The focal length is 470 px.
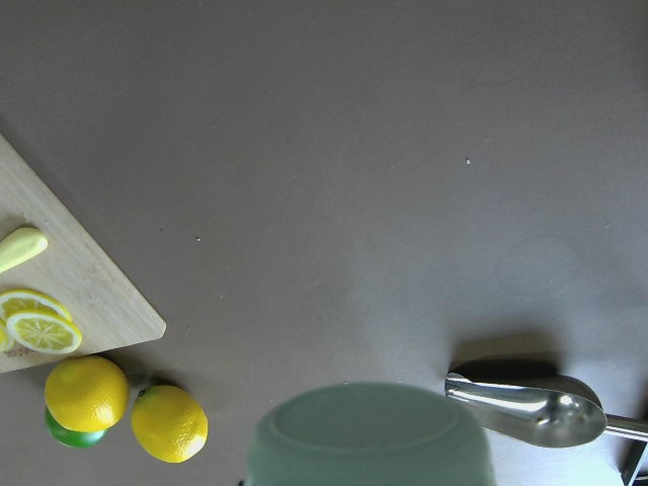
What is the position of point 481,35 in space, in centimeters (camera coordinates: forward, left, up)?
(25.7, -8.6, 11.3)

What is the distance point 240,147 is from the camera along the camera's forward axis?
30.4 cm

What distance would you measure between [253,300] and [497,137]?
23.2 cm

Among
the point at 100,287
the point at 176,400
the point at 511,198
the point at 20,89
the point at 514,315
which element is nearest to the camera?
the point at 20,89

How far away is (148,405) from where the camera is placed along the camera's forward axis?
45.2 cm

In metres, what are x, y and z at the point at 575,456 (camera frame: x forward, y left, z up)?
(0.595, -0.319, -0.274)

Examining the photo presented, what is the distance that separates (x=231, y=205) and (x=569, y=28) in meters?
0.234

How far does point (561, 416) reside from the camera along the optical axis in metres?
0.465

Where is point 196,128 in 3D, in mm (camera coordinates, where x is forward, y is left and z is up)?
(295, 81, 71)

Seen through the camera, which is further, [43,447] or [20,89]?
[43,447]

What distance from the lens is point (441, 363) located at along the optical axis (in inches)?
18.25

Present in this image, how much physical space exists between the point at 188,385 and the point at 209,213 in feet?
0.776

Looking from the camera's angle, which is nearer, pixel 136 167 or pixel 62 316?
pixel 136 167

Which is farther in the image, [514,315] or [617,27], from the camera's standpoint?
[514,315]

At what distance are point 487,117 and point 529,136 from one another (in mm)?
32

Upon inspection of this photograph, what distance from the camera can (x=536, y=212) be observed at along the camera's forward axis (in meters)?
0.337

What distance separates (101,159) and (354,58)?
17.8cm

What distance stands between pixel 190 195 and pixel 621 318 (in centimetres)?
38.1

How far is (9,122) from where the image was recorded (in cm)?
29.2

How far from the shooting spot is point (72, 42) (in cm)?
26.0

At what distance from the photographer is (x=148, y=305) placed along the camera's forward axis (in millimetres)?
403

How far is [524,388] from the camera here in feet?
1.428

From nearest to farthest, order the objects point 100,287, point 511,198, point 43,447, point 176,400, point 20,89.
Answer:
point 20,89 < point 511,198 < point 100,287 < point 176,400 < point 43,447
